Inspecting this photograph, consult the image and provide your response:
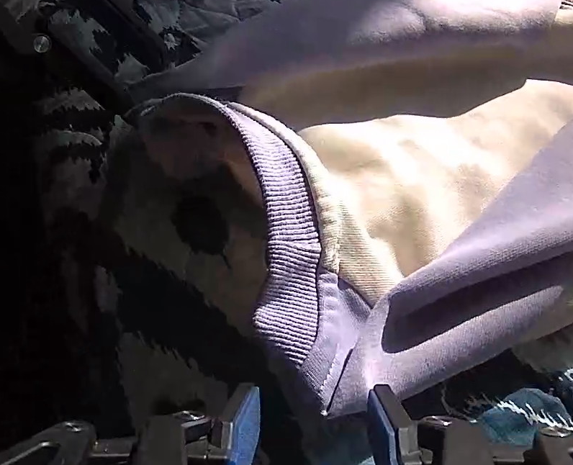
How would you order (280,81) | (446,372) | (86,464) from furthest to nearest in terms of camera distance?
(280,81) > (446,372) > (86,464)

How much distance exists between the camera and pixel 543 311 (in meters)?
0.186

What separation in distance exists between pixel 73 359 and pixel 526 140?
0.790ft

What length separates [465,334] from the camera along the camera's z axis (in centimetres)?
18.1

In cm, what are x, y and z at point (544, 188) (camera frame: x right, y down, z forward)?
(11.3, -2.1, 21.6)

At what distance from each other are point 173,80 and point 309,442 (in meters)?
0.167

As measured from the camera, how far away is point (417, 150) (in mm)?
248

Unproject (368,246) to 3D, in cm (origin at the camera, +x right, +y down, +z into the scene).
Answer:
(3.1, 0.5, 20.0)

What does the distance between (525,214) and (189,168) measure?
148 millimetres

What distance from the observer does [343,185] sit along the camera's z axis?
0.237 m

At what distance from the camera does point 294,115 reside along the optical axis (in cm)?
26.1

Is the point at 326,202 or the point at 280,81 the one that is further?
the point at 280,81

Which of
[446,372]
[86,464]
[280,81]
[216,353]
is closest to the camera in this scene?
[86,464]

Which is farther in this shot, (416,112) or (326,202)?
(416,112)

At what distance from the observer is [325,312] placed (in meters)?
0.177

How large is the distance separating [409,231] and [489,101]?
108 mm

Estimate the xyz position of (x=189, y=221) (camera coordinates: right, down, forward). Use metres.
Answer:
(-0.044, -0.005, 0.240)

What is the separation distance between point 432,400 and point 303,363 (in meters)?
0.055

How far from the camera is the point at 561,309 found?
189mm

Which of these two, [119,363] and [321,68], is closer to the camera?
[119,363]

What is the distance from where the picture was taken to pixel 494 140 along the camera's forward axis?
0.255 m

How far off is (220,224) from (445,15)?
6.68 inches

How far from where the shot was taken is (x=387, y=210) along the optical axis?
224 millimetres
